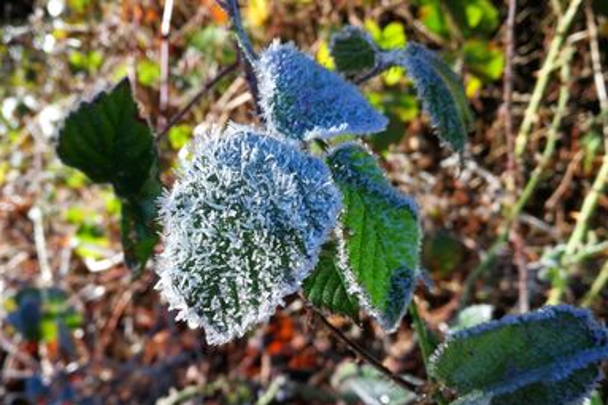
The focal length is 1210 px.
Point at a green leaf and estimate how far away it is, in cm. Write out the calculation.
Location: (118, 162)
Endpoints: (94, 97), (150, 256)
Size in the image = √((150 − 94)² + (256 − 97)²) = 169 px
Actual size ≈ 5.2 cm
Distance from the camera = focal length × actual size ÷ size in the image = 1210 × 5.2 ÷ 169 = 37.2 cm
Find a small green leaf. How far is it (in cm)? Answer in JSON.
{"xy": [529, 359], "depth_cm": 29.6}
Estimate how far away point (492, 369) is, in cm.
29.8
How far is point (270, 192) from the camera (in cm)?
24.7
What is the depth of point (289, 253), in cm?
24.6
